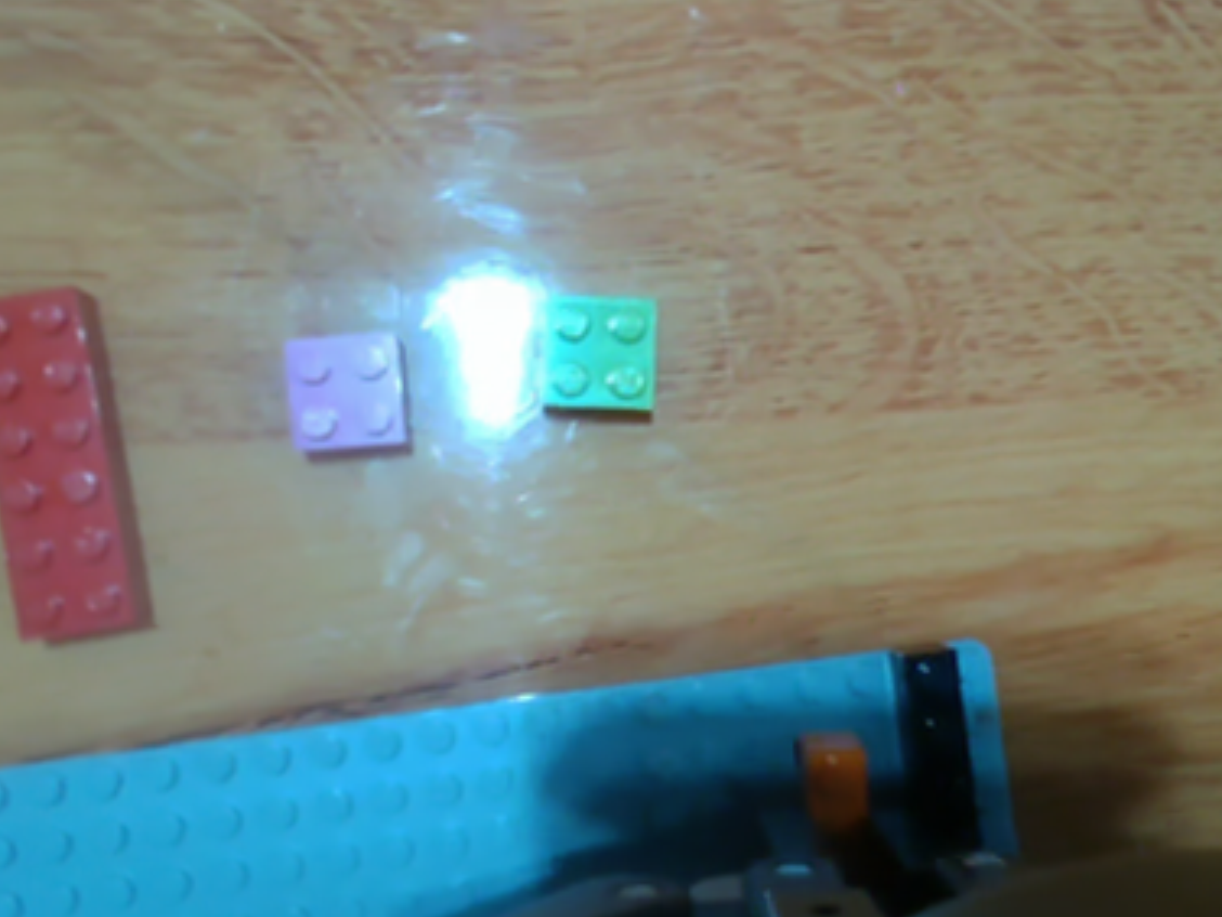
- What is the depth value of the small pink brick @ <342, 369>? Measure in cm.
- That's 21.1 centimetres.
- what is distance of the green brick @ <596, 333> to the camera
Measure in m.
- Roughly 0.213 metres from the viewpoint.
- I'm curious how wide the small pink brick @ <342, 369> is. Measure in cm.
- My estimate is 1.6 centimetres.
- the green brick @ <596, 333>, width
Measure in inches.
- It measures about 0.6 inches.
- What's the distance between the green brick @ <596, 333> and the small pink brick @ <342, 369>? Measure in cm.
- Somewhere around 3.7 centimetres.
